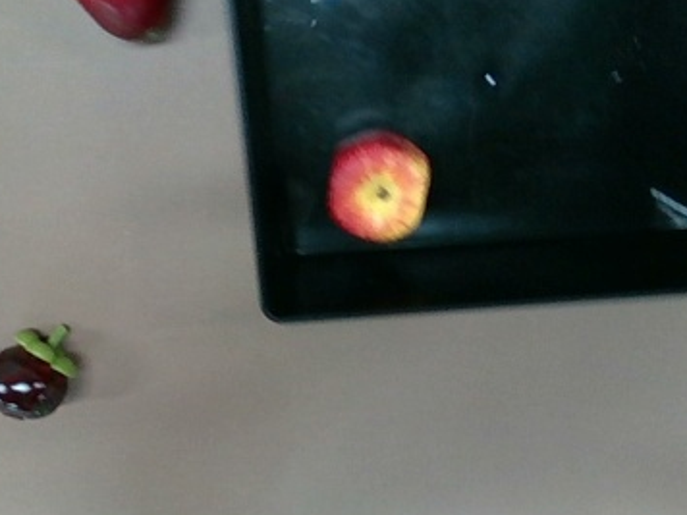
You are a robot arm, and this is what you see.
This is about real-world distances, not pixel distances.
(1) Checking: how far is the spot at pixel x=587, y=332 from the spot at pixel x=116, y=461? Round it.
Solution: approx. 39 cm
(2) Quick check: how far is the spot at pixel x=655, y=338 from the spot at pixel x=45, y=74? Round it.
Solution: approx. 49 cm
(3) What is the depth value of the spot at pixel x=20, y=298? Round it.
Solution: approx. 55 cm
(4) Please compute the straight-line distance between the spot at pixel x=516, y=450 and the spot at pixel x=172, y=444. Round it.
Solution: approx. 28 cm
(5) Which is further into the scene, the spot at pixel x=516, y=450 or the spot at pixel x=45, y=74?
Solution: the spot at pixel x=516, y=450
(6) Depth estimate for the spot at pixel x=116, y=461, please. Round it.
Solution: approx. 61 cm
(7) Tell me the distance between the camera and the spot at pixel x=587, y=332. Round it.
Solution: approx. 58 cm
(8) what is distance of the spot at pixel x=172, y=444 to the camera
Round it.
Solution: approx. 60 cm
